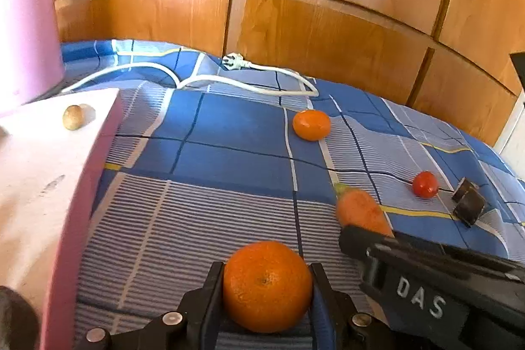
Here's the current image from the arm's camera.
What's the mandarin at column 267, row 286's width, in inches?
1.4
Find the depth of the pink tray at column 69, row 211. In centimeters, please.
10.2
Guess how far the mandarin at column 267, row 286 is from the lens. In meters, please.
0.098
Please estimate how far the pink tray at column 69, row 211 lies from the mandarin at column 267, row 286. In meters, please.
0.101
